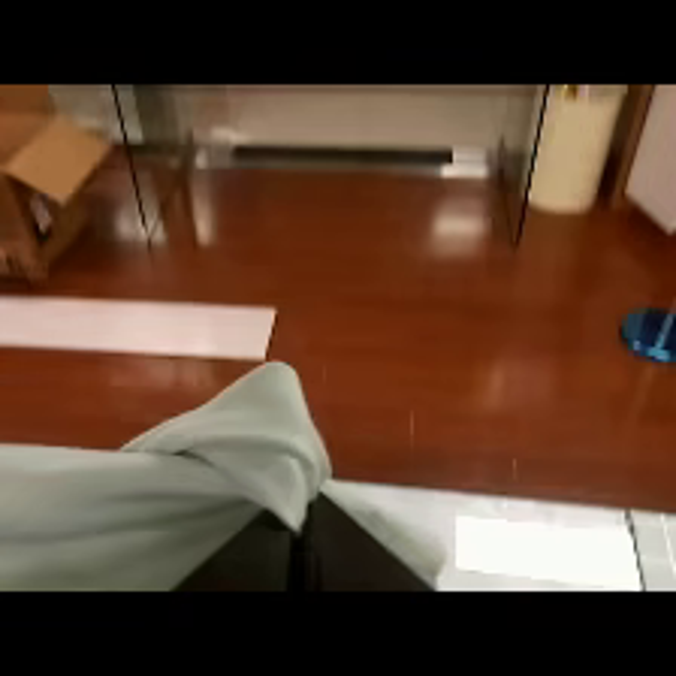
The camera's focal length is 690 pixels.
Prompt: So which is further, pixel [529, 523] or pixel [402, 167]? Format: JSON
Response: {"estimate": "pixel [402, 167]"}

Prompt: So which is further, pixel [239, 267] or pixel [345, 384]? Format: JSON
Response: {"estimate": "pixel [239, 267]"}

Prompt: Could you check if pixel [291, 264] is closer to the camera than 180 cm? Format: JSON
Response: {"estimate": true}

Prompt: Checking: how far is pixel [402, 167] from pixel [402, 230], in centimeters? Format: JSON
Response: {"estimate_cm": 23.3}

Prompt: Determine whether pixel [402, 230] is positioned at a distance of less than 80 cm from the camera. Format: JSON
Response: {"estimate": false}

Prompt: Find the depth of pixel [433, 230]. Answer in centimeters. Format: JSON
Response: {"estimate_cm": 122.6}

